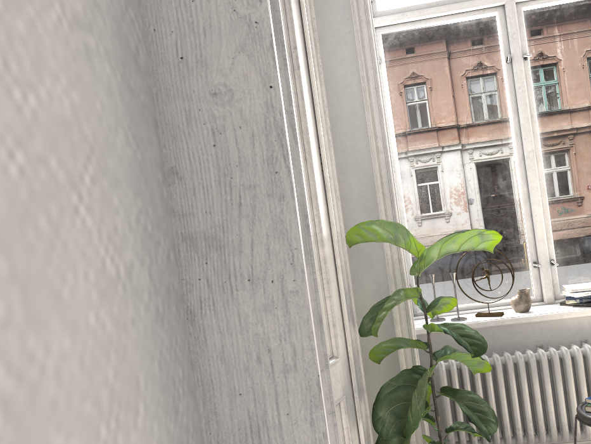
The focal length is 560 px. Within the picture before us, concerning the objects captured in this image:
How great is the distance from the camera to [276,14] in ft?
4.30

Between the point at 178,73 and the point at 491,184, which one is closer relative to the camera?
the point at 178,73

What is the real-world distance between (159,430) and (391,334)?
311 centimetres

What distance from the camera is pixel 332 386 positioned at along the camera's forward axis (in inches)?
51.8

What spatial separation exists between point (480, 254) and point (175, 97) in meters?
3.63

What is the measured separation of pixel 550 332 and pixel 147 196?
11.8ft

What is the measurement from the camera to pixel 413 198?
367 centimetres

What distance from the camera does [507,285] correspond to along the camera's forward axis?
3620 mm

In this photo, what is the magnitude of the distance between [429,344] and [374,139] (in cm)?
116

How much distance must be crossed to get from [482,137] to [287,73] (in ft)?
8.59

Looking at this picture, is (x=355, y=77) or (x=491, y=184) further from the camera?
(x=491, y=184)

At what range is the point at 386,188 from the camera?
317cm

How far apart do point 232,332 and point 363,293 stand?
3018 millimetres

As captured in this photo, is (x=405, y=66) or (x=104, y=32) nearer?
(x=104, y=32)

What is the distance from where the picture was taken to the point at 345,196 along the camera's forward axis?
3201mm

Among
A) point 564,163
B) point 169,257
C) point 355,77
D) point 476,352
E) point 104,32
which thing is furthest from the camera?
point 564,163

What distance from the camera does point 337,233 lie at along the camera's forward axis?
2.56m

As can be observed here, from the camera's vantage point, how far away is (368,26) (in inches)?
125

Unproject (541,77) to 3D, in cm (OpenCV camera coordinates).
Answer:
(155, -91, 359)

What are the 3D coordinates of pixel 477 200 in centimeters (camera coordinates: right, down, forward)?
(117, -14, 363)

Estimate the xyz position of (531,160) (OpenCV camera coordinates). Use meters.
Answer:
(1.47, -0.39, 3.55)

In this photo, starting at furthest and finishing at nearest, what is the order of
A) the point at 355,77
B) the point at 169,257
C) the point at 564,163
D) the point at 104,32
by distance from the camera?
the point at 564,163
the point at 355,77
the point at 169,257
the point at 104,32

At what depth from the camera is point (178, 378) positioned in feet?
0.69
